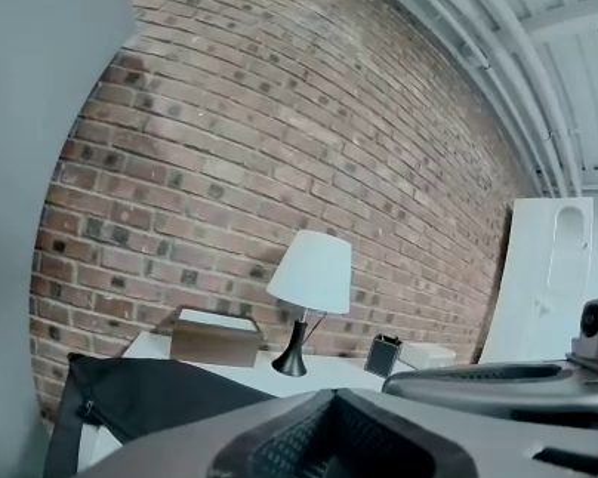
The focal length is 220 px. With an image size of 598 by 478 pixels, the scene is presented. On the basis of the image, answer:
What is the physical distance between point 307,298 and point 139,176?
52.6 cm

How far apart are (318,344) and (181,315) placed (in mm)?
452

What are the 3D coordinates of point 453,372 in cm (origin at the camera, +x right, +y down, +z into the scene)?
(8.3, 7.0, 8.9)

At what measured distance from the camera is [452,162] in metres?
0.984

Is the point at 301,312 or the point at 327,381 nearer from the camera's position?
the point at 327,381

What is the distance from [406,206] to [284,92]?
610mm

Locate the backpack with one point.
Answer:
(150, 400)

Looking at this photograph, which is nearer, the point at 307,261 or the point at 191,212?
the point at 307,261

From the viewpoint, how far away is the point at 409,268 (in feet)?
2.833

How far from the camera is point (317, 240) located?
514 millimetres

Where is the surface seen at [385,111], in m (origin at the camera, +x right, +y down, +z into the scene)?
(0.329, -0.524, 0.822)

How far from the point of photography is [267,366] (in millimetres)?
532

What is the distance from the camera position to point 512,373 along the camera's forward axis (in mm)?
79

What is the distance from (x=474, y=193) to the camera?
1.070 meters

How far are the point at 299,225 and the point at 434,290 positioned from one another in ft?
2.437

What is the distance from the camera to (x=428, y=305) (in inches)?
36.13

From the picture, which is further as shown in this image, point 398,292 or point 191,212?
point 398,292

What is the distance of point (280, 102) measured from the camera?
0.671 meters
